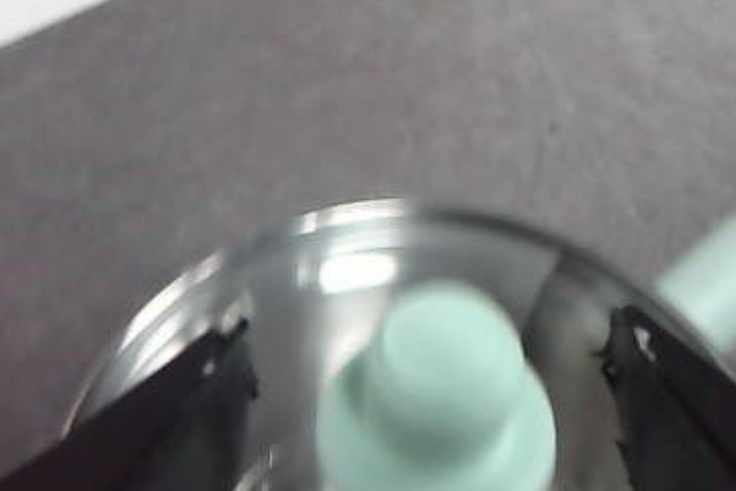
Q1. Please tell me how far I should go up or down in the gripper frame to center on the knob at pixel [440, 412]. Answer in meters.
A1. The gripper should go 0.040 m down.

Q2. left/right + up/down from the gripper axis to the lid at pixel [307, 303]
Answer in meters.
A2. The gripper should go 0.035 m to the left and 0.063 m down.

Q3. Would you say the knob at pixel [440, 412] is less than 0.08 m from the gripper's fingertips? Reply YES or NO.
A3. YES

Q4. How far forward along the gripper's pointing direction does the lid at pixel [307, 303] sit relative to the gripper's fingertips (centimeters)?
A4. The lid at pixel [307, 303]: 11.1 cm.

